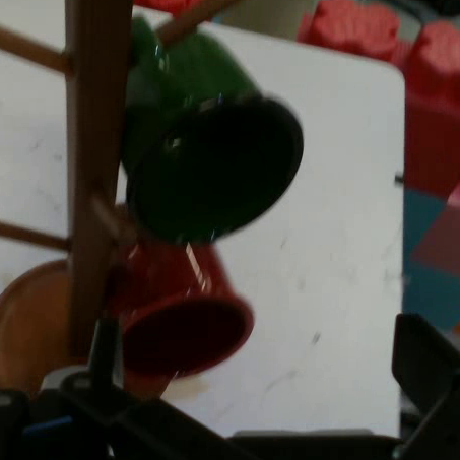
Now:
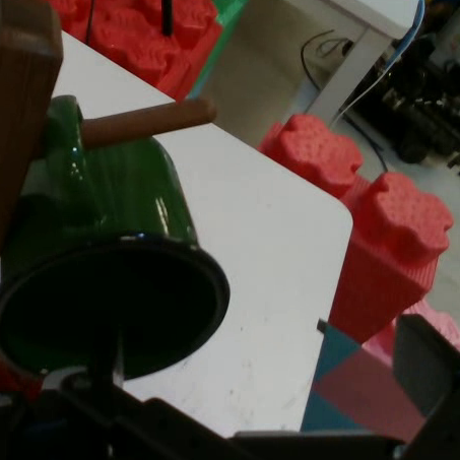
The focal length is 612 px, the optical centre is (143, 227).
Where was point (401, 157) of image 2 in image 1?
[441, 14]
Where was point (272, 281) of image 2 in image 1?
[342, 154]
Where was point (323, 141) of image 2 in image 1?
[355, 16]
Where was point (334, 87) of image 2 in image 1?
out of view
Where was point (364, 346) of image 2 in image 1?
[450, 202]
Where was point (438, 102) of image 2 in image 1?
out of view
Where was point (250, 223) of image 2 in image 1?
[307, 110]
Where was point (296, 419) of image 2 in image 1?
[397, 263]
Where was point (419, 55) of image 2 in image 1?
out of view
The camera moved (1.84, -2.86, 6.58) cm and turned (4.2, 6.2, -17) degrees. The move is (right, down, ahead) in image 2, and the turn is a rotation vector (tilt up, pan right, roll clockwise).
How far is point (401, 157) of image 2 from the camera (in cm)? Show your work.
In image 1: (441, 14)
Lens distortion: small
With the camera's turn undone = (441, 14) rotated by (-4.2, -6.2, 17) degrees = (398, 151)
Shift in y = 151 - 157 = -6 px, too small to triangulate
Depth ~ 185.6 cm
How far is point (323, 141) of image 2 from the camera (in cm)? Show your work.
In image 1: (355, 16)
Lens distortion: small
With the camera's turn undone = (355, 16) rotated by (-4.2, -6.2, 17) degrees = (324, 128)
Shift in y = 128 - 141 = -13 px
Pixels from centre = 128 - 227 = -99 px
Depth = (focal length * move down - pixels from centre * move ahead) / shift = (612 * (-2.86) - (-99) * 6.58) / (-13) = (-1750.32 - (-651.42)) / (-13) = -1098.9 / (-13) = 84.5 cm
